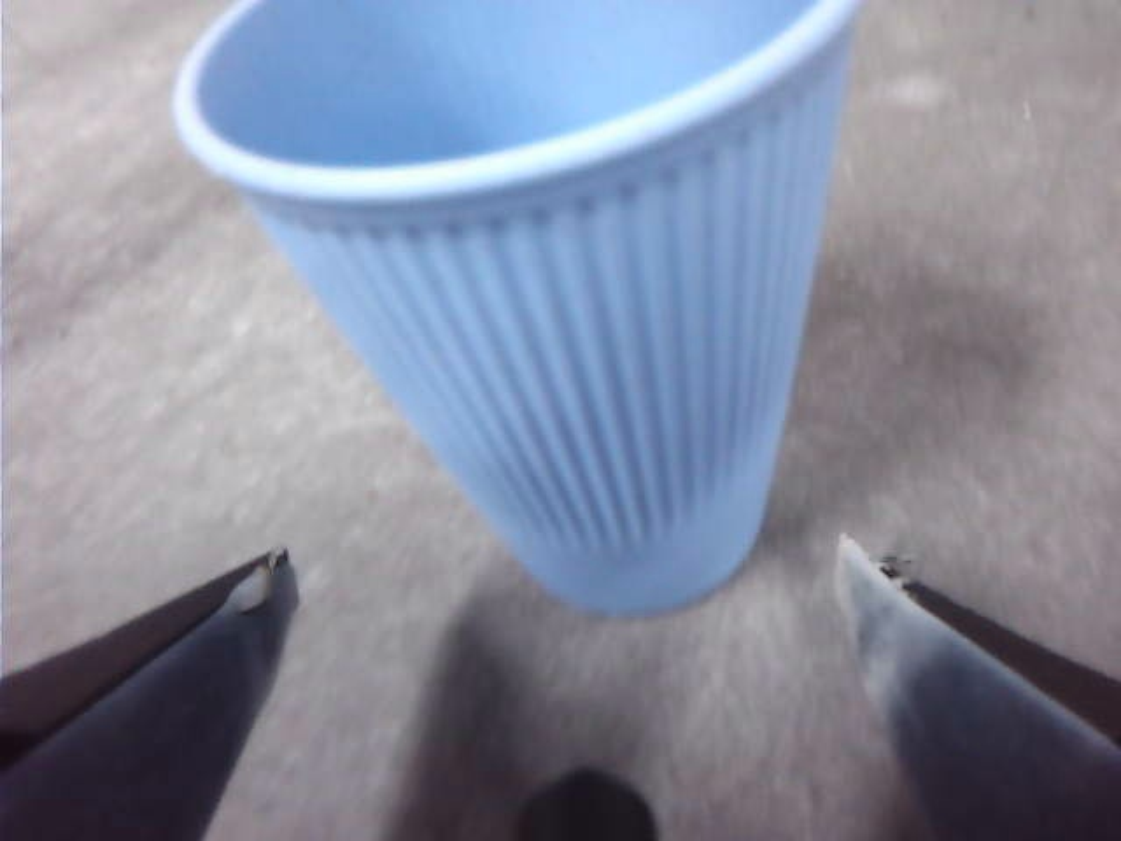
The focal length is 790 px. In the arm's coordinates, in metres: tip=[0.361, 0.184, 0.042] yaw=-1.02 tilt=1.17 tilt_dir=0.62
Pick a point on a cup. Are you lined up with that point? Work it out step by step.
Cup: pixel (561, 335)
Going straight down, the gripper lands at: (573, 570)
Error right in the image: about 0.008 m
Error up in the image: about -0.011 m (measured in the arm's xy plane; from this camera angle, the point appears above the landing spot)
Image right, in the arm's axes = (cos(yaw), sin(yaw)) = (cos(-1.02), sin(-1.02)) = (0.523, -0.852)
Image up, in the arm's axes = (-sin(yaw), cos(yaw)) = (0.852, 0.523)
Move = error right * image right + error up * image up = 0.008 * (0.523, -0.852) + (-0.011) * (0.852, 0.523) = (-0.005, -0.013) m
Target = tip + move = (0.361, 0.184) + (-0.005, -0.013) = (0.356, 0.171) m
Distance to move = sqrt((-0.005)^2 + (-0.013)^2) = 0.014 m
Lined up (within 0.02 m)? 0.014 < 0.02, so yes
